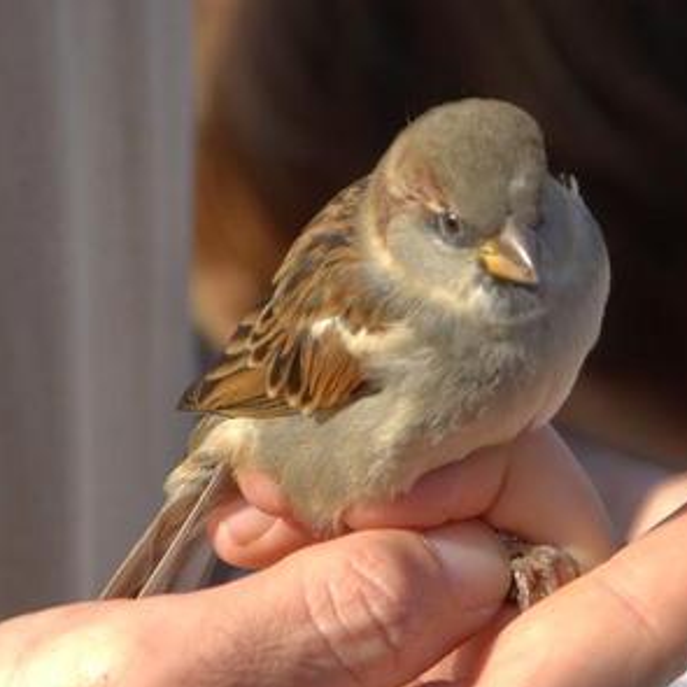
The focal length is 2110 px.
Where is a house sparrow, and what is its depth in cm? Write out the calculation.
Location: (401, 338)
Edges: (140, 595), (569, 180)
Apparent span = √((569 − 140)² + (595 − 180)²) = 597 px
Physical span ≈ 9.3 cm
Distance = focal length × physical span / apparent span = 2110 × 9.3 / 597 = 32.9 cm
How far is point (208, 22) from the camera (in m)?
0.48
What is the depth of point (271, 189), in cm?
48.4
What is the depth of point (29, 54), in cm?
38.0
